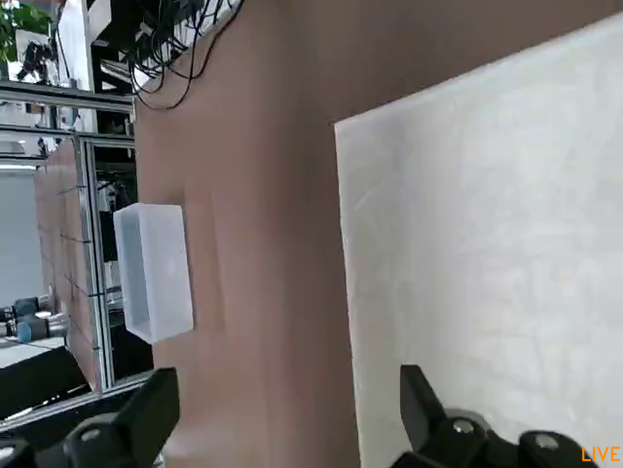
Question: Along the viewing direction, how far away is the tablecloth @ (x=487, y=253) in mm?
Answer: roughly 343 mm

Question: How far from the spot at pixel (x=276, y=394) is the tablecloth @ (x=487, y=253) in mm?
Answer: roughly 443 mm

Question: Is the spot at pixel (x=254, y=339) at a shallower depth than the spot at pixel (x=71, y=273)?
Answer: yes

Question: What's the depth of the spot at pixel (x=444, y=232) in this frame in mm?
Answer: roughly 375 mm

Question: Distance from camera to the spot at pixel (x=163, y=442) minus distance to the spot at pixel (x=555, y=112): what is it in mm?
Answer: roughly -166 mm

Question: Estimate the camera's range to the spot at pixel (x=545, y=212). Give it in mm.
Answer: roughly 304 mm

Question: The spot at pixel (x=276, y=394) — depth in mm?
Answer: roughly 635 mm

